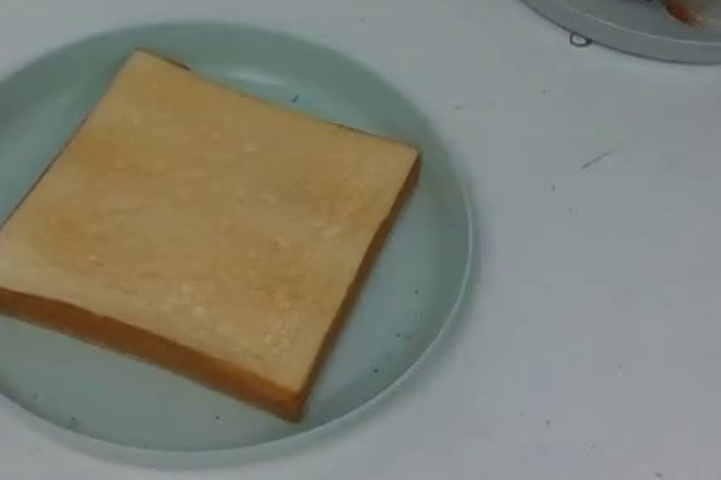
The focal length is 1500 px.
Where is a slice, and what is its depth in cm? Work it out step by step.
Position in the image: (188, 243)
Edges: (47, 172), (357, 286)
Size in the image = √((357 - 47)² + (286 - 172)²) = 330 px
True size ≈ 11.4 cm
Depth = focal length · true size / size in the image = 1500 · 11.4 / 330 = 51.8 cm
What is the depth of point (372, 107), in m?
0.573
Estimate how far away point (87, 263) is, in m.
0.488
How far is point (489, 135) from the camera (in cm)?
58.1
